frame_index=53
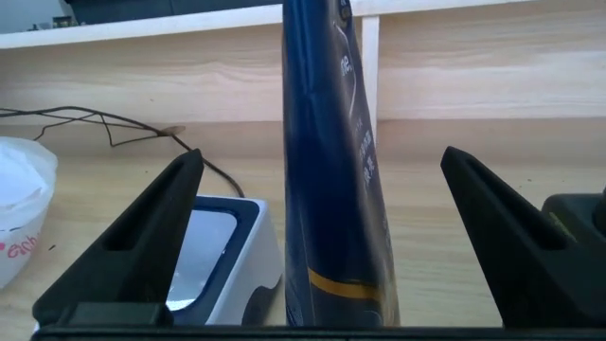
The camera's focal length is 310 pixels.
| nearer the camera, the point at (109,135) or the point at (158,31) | The point at (158,31) |
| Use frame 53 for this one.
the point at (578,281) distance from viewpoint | 6.7 centimeters |
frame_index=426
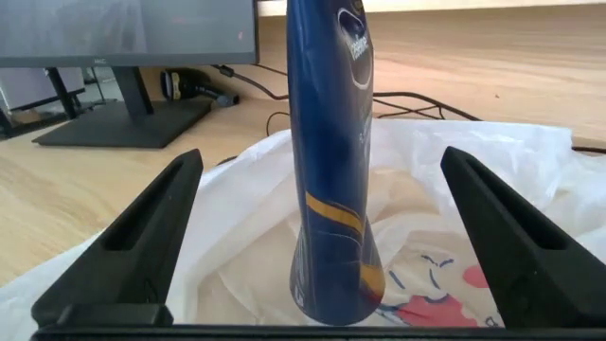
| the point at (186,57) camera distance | 42.4 centimeters |
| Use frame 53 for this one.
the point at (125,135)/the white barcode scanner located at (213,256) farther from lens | The point at (125,135) |
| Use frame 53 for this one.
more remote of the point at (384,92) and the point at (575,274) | The point at (384,92) |
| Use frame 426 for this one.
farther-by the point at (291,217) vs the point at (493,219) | 13.3 centimeters |
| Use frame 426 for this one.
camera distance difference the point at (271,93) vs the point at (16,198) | 21.9 centimeters |
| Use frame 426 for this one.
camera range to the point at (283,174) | 19.5 centimeters |
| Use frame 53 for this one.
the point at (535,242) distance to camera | 8.0 centimeters |
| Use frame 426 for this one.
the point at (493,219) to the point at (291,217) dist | 14.9 centimeters |
